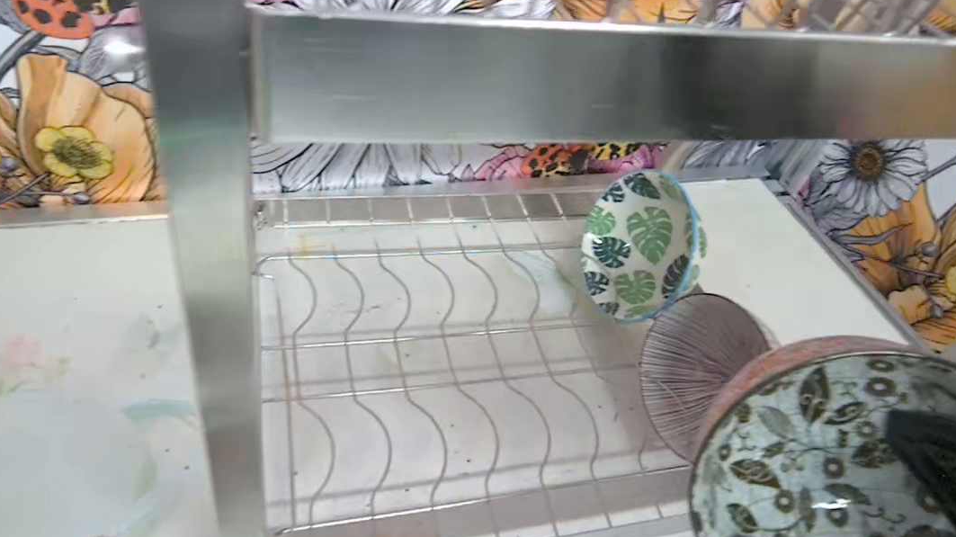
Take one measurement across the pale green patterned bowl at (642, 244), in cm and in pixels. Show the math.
Actual size ≈ 10.7 cm
Edge pixels: (583, 274), (697, 215)
Apparent size = √((697 − 583)² + (274 − 215)²) = 128 px
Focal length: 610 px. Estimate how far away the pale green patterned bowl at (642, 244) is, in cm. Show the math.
Distance from the camera = focal length × actual size ÷ apparent size = 610 × 10.7 ÷ 128 = 51.0 cm
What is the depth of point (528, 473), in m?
0.452
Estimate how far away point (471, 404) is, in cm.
48.4
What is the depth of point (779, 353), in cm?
25.7
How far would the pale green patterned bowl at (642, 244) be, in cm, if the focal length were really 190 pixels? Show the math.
Distance from the camera = focal length × actual size ÷ apparent size = 190 × 10.7 ÷ 128 = 15.9 cm
